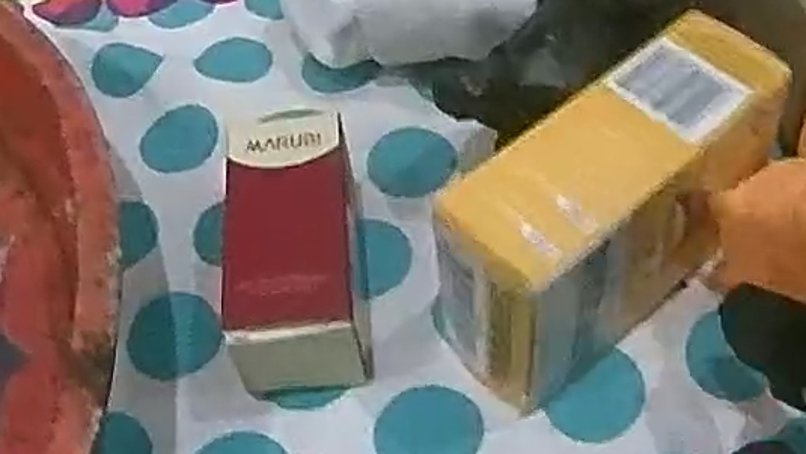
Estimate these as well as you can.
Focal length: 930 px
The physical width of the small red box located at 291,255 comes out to 3.0 cm.
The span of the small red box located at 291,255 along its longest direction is 6.7 cm.
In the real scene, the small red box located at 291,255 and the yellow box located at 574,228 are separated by 6.4 cm, point to point.
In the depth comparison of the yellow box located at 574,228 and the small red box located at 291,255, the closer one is the yellow box.
